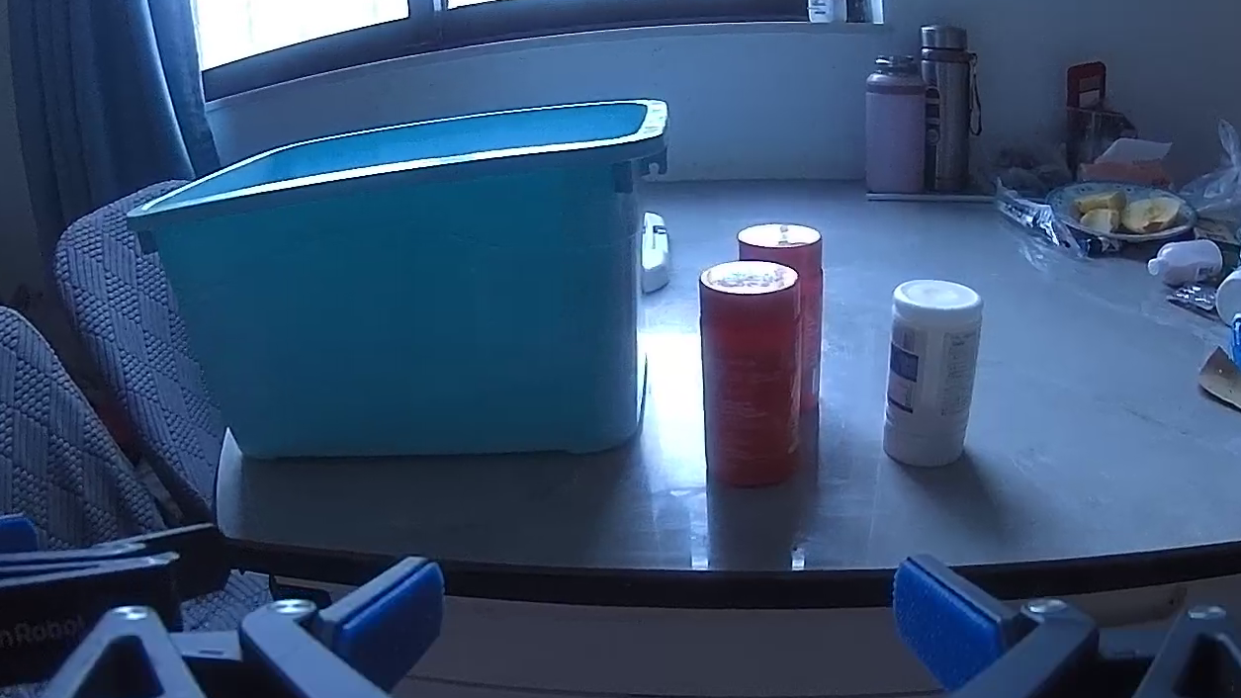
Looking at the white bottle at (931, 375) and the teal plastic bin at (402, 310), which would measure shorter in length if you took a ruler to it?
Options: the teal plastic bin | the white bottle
the white bottle
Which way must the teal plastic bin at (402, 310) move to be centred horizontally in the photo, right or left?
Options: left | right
right
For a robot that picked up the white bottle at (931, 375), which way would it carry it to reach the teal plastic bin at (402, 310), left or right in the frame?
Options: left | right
left
